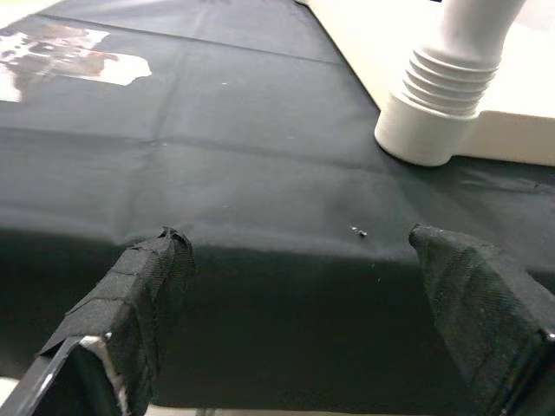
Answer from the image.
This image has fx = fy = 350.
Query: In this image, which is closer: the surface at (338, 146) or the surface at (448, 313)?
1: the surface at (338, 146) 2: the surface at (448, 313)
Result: 2
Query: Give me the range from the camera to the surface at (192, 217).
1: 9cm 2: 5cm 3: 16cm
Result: 3
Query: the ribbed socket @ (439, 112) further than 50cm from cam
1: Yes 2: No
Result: 2
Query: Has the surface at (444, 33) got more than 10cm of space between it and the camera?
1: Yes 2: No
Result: 1
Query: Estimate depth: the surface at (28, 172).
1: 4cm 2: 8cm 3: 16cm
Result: 3
